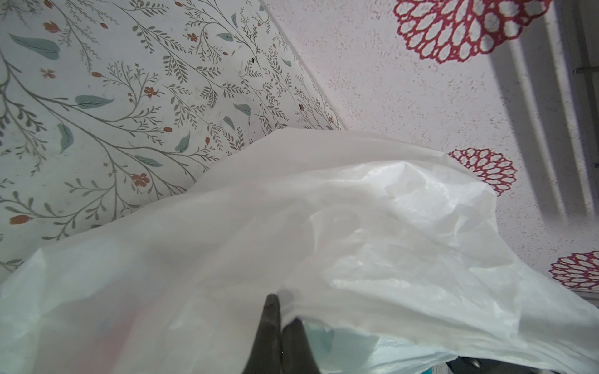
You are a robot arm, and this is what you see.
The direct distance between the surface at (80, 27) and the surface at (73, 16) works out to 1.2cm.
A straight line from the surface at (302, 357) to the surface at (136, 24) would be 36.7cm long.
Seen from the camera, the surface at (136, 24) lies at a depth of 26.5cm.
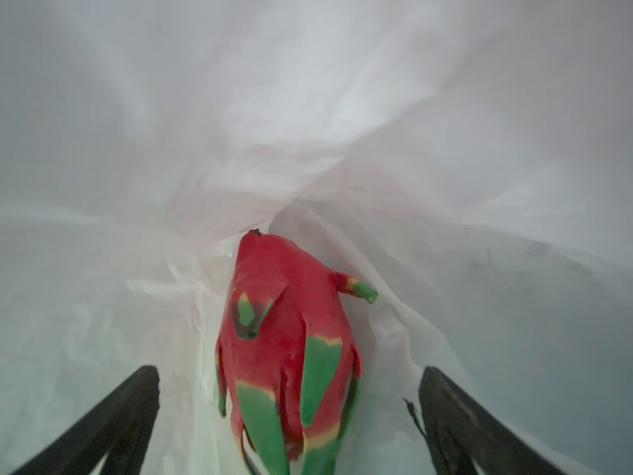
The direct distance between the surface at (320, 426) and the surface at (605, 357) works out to 17.8cm.
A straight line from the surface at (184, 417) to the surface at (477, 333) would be 21.5cm long.
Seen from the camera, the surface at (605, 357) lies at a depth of 17.8cm.
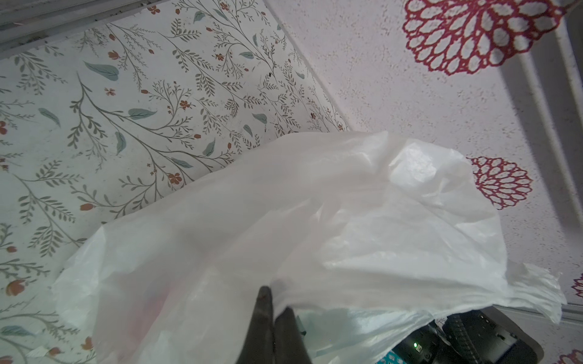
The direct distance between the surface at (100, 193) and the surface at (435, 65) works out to 57.8cm.
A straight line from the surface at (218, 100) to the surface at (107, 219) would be 21.5cm long.
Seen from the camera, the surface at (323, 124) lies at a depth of 47.3cm.
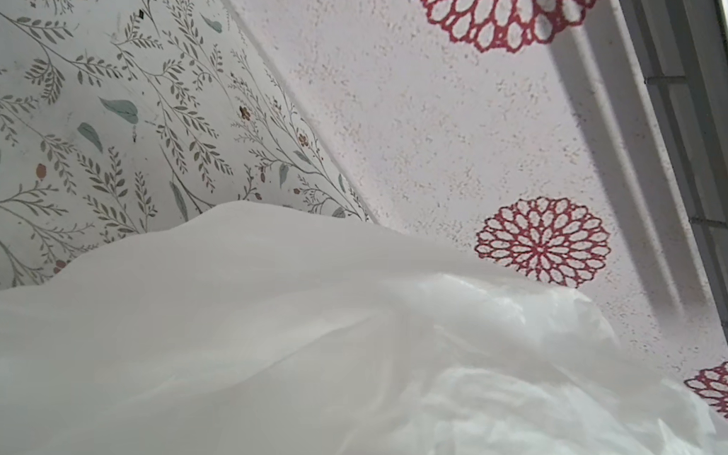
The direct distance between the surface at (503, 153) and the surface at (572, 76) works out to 11.1cm.
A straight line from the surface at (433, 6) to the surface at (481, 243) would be 31.5cm long.
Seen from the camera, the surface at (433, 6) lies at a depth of 51.4cm.
